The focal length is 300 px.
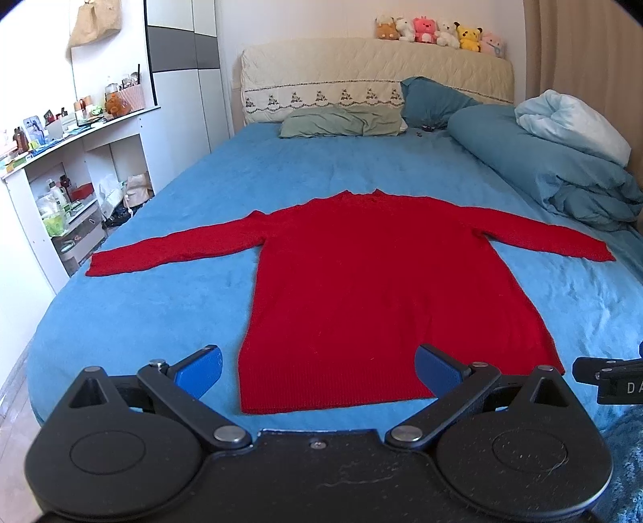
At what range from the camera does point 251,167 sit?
98.7 centimetres

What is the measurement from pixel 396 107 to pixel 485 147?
2.706 ft

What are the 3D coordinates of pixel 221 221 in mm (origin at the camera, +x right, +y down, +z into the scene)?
(-228, -138, 651)

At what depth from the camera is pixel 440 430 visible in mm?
61

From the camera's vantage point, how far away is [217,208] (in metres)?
0.718

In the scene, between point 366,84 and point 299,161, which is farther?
point 366,84

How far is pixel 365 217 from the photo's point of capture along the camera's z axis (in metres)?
0.619

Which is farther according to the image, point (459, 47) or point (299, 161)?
point (459, 47)

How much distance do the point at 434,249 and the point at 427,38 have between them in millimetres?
1708

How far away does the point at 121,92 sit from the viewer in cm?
80.6

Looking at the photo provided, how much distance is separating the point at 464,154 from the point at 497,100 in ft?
2.865

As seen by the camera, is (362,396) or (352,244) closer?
(362,396)

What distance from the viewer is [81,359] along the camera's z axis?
334 millimetres

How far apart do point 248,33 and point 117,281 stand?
1847 mm

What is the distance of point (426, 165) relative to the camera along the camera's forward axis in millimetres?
922

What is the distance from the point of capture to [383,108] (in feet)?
4.534

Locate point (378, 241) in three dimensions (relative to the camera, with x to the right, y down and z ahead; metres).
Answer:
(0.103, -0.071, 0.521)

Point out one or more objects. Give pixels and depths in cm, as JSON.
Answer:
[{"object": "red knitted sweater", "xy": [361, 290], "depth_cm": 40.4}, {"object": "blue bed", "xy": [160, 306], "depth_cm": 43.2}, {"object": "bunched blue duvet", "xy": [562, 168], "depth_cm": 57.6}]
